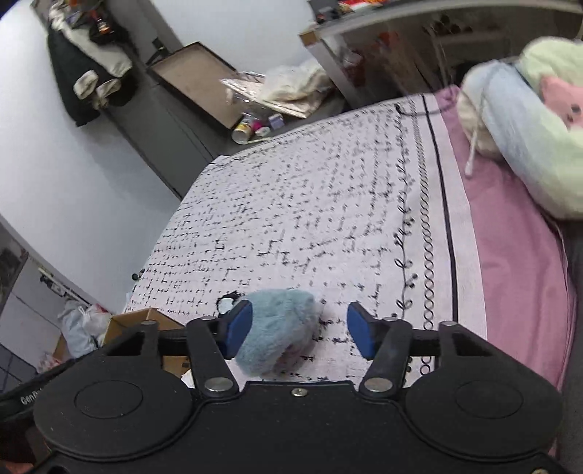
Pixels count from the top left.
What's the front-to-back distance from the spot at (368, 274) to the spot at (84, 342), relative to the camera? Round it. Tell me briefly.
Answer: Roughly 82 cm farther from the camera.
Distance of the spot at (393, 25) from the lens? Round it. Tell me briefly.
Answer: Looks like 61 cm.
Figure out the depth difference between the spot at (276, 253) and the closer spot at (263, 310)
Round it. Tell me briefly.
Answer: By about 15 cm.
